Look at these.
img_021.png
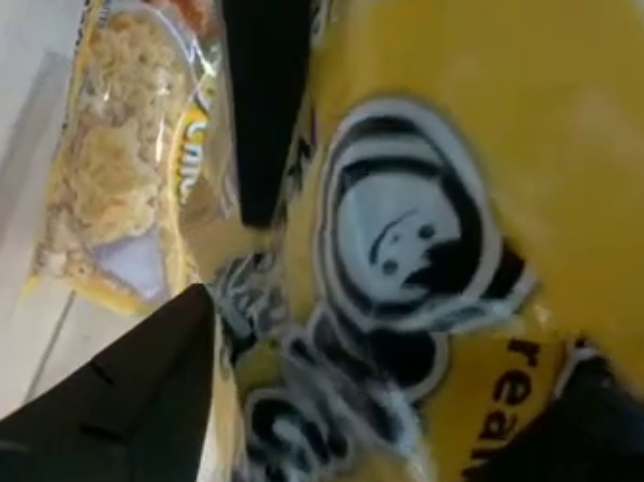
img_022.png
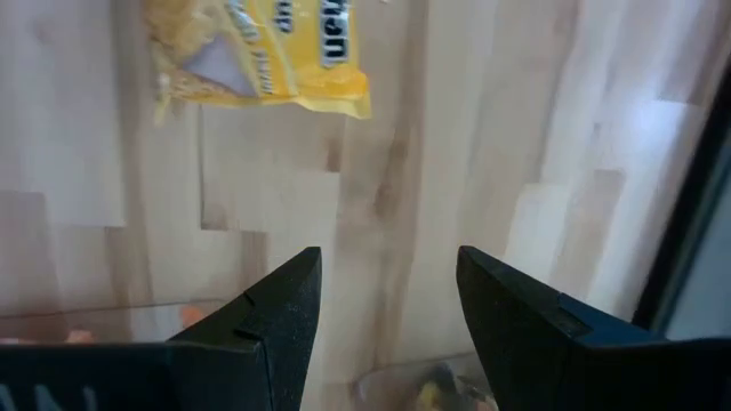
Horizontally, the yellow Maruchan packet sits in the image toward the left.
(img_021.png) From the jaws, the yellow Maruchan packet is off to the right as seen in the photo.
